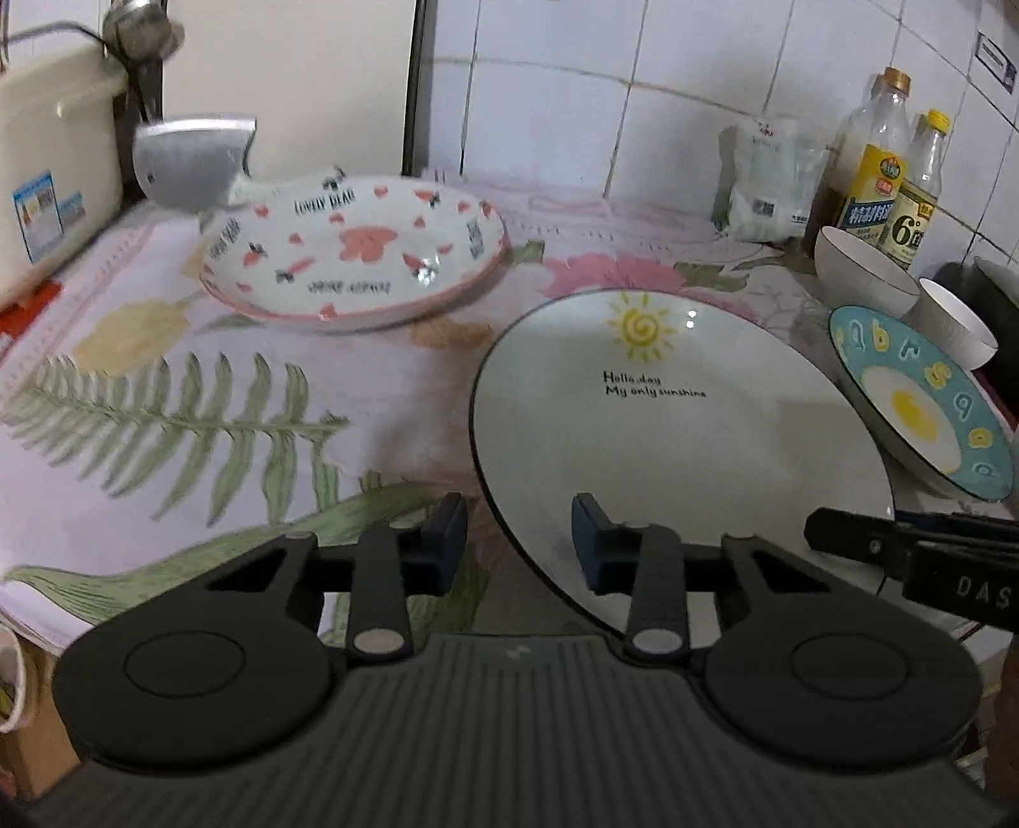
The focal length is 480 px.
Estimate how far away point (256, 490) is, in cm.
17.7
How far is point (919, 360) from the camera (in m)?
0.301
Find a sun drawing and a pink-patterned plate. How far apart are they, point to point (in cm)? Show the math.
Sun drawing: at (642, 328), depth ≈ 25.6 cm
Pink-patterned plate: at (344, 254), depth ≈ 30.5 cm
Offset across the image ≈ 19.7 cm
Depth offset = 30.5 - 25.6 = 4.9 cm
Total distance = sqrt(offset across the image^2 + depth offset^2) = sqrt(19.7^2 + 4.9^2) = 20.3 cm
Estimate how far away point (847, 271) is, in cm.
32.5
